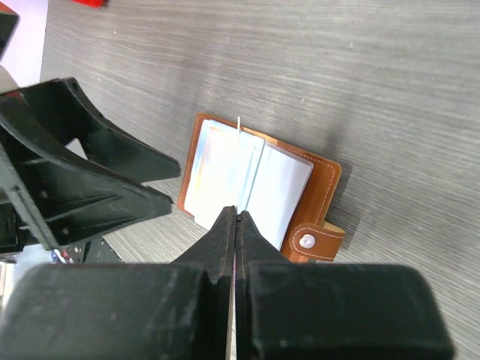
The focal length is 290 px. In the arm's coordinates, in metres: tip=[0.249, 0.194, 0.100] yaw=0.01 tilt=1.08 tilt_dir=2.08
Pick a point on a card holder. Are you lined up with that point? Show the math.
Card holder: pixel (312, 238)
Where the gripper would land if lowered straight down: (303, 207)
Gap right in the picture ~ 0.015 m
Gap up in the picture ~ -0.017 m
Picture right, in the arm's axes = (cos(yaw), sin(yaw)) = (cos(0.01), sin(0.01)) = (1.000, 0.010)
Picture up, in the arm's axes = (-sin(yaw), cos(yaw)) = (-0.010, 1.000)
Move = gap right * picture right + gap up * picture up = 0.015 * (1.000, 0.010) + (-0.017) * (-0.010, 1.000) = (0.015, -0.017) m
Goal = tip + move = (0.249, 0.194) + (0.015, -0.017) = (0.264, 0.177) m
Distance to move = sqrt(0.015**2 + (-0.017)**2) = 0.023 m
Lined up (within 0.02 m)? 0.023 >= 0.02, so no
